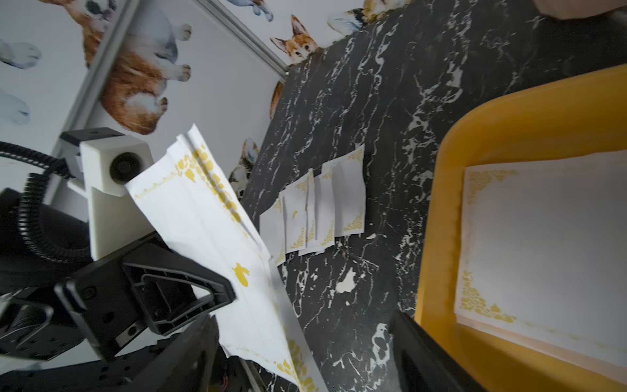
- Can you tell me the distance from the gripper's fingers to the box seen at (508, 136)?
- 10.2 inches
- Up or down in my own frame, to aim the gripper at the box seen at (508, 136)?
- up
